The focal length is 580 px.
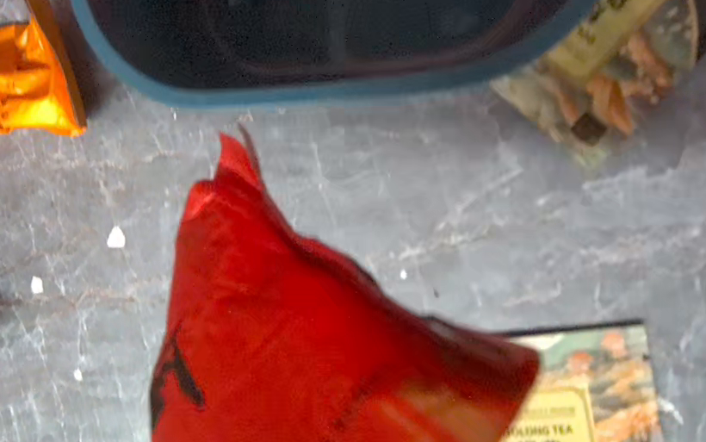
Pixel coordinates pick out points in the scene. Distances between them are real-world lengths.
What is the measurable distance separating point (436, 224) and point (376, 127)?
4.1 cm

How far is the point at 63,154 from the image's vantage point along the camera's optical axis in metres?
0.250

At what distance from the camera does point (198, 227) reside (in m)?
0.082

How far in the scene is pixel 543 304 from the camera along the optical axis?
22.3cm

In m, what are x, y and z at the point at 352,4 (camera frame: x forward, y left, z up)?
(0.219, 0.001, 0.077)

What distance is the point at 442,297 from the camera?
0.748ft

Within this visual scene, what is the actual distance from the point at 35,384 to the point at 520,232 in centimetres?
22.5

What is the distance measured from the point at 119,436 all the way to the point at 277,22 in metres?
0.184

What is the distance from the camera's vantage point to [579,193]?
8.54 inches

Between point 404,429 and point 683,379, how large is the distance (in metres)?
0.188

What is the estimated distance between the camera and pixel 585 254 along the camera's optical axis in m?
0.219

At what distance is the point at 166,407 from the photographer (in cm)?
7.2

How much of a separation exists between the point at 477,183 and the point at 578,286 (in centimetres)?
4.8

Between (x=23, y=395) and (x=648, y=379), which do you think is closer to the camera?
(x=648, y=379)

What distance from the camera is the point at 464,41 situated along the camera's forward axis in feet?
0.693

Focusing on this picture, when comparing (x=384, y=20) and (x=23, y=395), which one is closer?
(x=384, y=20)

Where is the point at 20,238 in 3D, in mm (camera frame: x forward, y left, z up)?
(258, 158, -8)

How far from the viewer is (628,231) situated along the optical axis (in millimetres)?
216

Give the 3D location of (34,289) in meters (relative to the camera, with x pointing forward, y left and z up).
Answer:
(0.259, 0.151, -0.030)

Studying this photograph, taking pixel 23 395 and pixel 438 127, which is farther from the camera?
pixel 23 395

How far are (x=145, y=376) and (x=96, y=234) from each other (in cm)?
6.3
